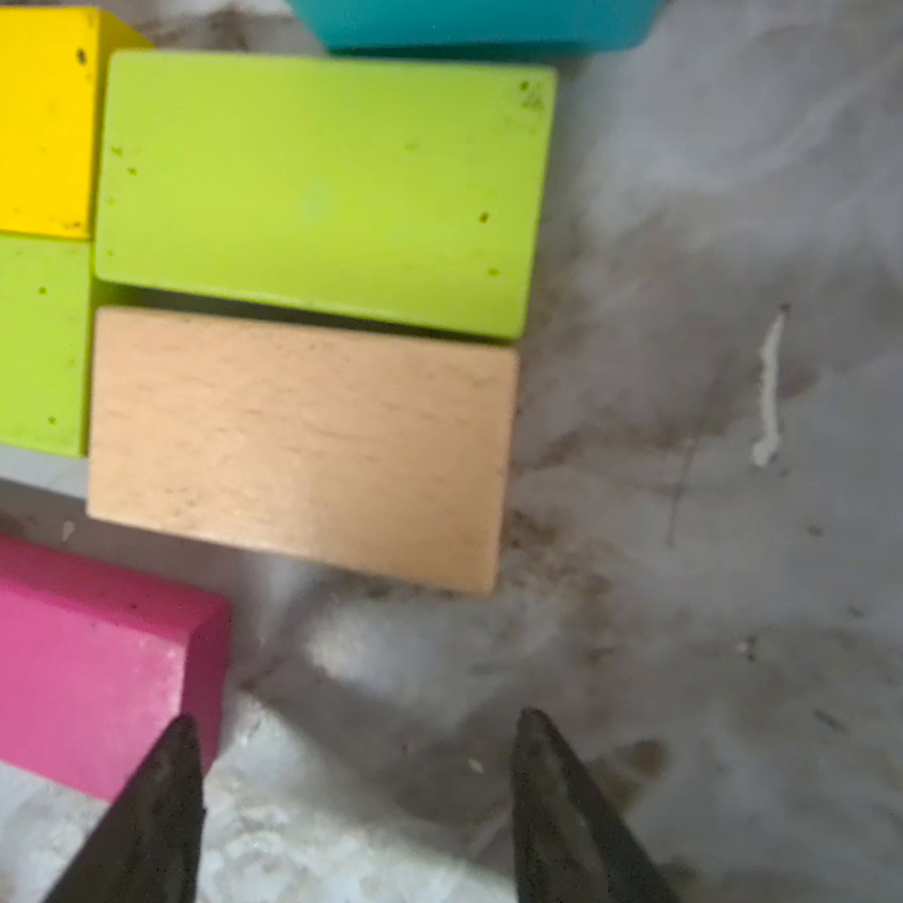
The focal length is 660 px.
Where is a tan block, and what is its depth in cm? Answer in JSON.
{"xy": [309, 443], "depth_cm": 8.7}
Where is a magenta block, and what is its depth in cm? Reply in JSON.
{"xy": [42, 655], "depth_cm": 9.8}
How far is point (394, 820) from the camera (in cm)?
10.3
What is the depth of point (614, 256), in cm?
8.9
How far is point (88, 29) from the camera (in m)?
0.09
